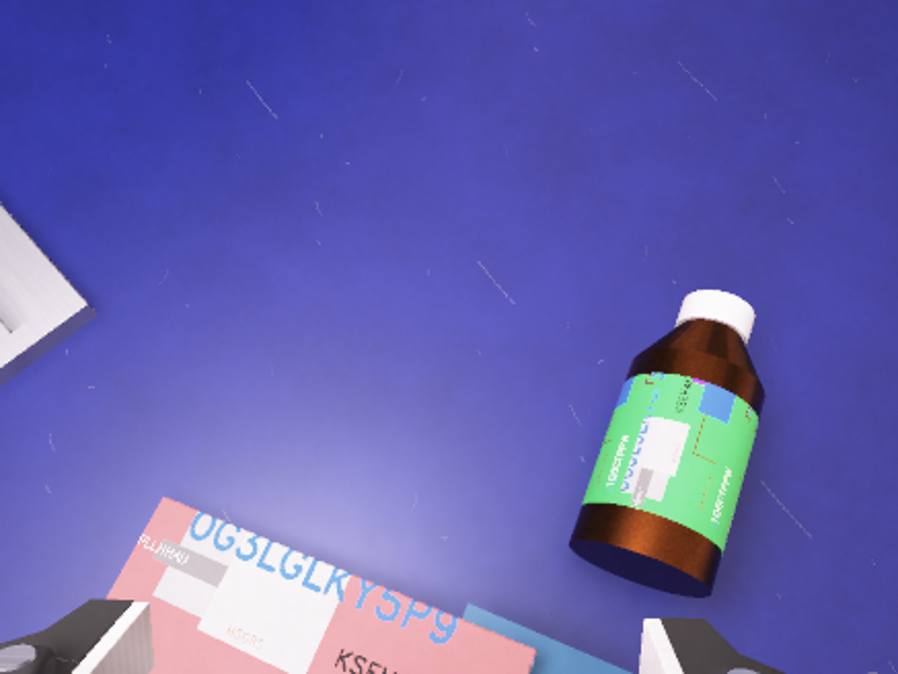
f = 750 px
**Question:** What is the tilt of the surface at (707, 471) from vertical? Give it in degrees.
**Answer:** 70

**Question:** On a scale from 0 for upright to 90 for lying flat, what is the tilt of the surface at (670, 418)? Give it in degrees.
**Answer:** 71

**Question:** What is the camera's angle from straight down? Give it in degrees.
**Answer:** 25

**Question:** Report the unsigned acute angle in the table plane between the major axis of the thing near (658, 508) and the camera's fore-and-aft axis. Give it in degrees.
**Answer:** 24

